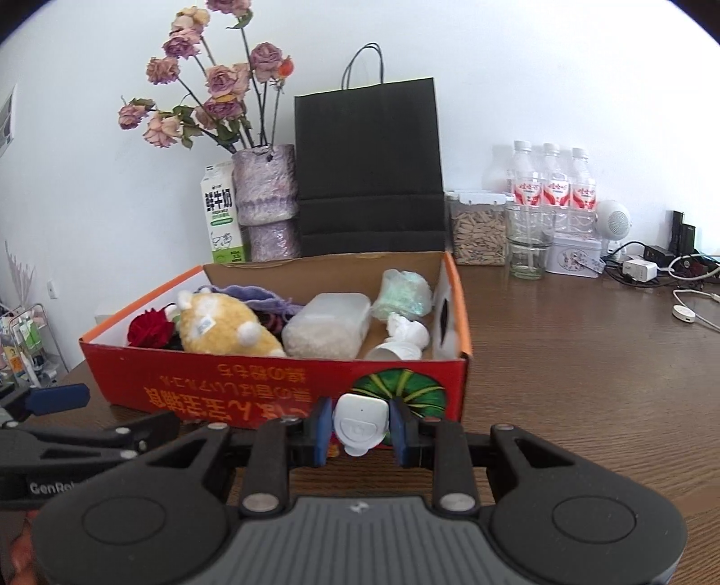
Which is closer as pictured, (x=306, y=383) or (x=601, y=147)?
(x=306, y=383)

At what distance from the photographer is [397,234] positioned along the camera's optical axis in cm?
55.6

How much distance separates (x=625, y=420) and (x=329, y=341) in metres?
0.260

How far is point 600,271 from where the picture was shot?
460 millimetres

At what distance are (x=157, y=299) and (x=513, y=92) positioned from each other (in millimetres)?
698

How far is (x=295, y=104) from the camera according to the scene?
0.500 meters

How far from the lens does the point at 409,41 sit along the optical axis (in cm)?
47.9

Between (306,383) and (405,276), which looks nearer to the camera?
(306,383)

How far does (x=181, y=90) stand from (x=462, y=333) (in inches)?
34.94

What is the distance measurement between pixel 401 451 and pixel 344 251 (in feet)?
1.725

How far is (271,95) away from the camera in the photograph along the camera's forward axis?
0.528 metres

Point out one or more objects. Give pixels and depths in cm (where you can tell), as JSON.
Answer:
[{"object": "milk carton", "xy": [223, 216], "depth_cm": 62.9}, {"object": "clear plastic tub", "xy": [329, 326]}, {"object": "glass", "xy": [529, 243]}, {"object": "crumpled greenish bag", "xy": [403, 293], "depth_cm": 32.7}, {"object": "seed jar", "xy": [477, 230], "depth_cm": 52.6}, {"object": "red cardboard box", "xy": [270, 383], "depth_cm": 19.4}]

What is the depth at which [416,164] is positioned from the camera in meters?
0.495

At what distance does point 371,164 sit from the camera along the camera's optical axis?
1.700ft

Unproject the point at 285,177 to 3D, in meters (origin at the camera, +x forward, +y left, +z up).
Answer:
(0.571, 0.141, 0.275)

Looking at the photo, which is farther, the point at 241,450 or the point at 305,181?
the point at 305,181

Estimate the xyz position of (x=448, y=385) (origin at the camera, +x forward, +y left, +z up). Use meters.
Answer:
(0.174, -0.047, -0.033)

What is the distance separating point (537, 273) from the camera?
0.476m
